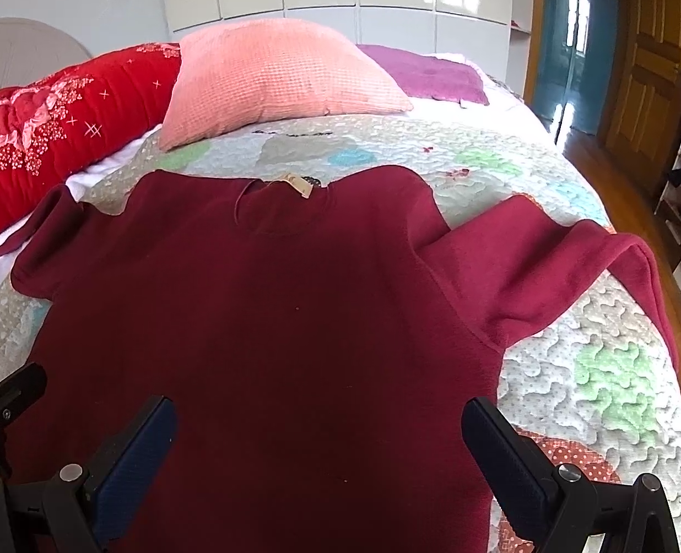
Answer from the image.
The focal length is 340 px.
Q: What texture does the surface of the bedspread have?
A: Quilted, with wavy stitching
Q: Depth of point 281,368 from the viewer?
A: 194mm
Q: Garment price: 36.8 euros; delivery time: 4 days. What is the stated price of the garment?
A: 36.8 euros
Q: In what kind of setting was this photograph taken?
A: A bedroom
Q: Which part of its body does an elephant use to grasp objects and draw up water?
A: An elephant uses its trunk to grasp objects and draw up water.
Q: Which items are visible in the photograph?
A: A dark red long-sleeved top, several pillows or cushions, a quilted bedspread, a wooden door and two gripper fingers are visible.
